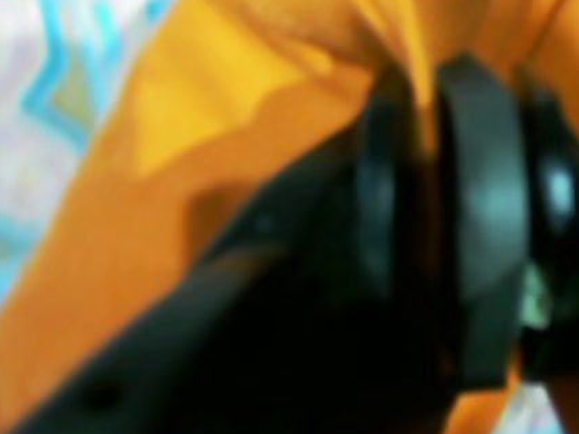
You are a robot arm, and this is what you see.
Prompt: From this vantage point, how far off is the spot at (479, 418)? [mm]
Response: About 242 millimeters

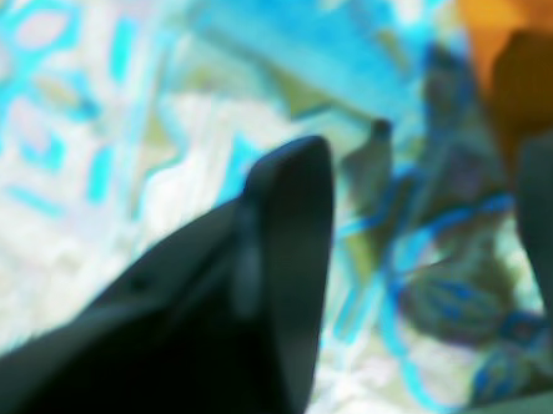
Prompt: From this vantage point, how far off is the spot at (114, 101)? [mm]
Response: About 220 millimeters

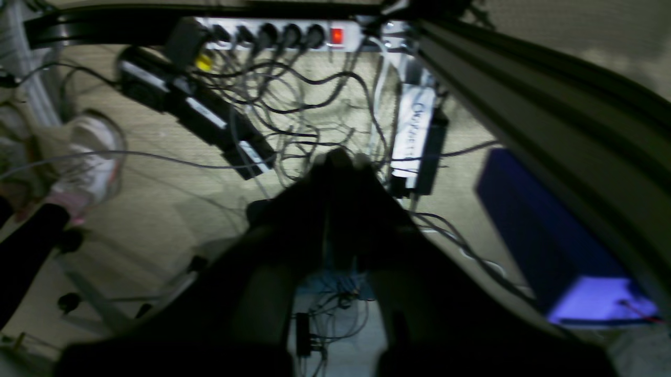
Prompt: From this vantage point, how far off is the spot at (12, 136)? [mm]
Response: About 696 millimeters

